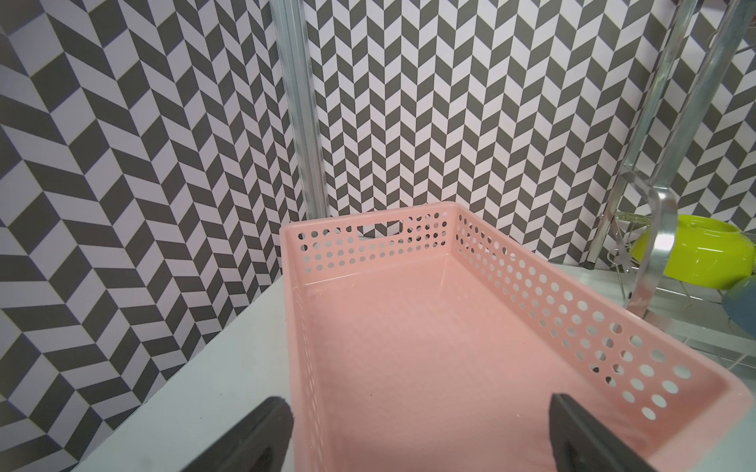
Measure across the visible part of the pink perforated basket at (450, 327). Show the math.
Real span ≈ 27.6 cm
Opposite edges: (288, 336), (670, 336)
Apparent span = 670 - 288 = 382 px
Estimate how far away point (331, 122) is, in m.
0.47
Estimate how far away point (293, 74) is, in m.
0.42
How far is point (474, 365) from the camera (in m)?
0.26
